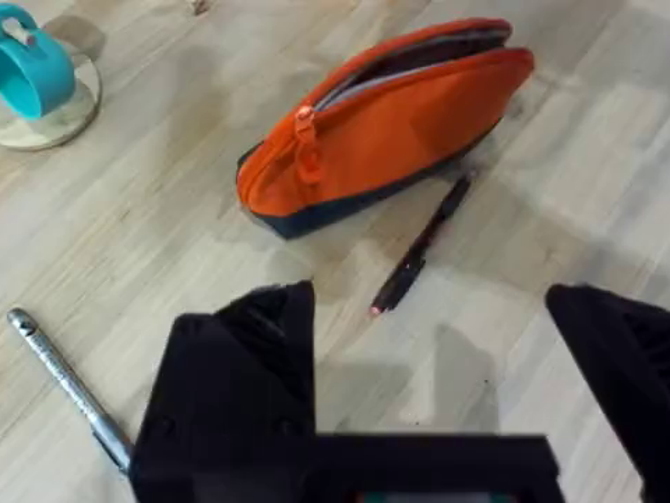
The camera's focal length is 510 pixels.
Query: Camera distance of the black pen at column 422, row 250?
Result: 0.383 meters
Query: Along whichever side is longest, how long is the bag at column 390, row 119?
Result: 0.219 meters
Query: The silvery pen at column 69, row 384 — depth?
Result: 0.337 meters
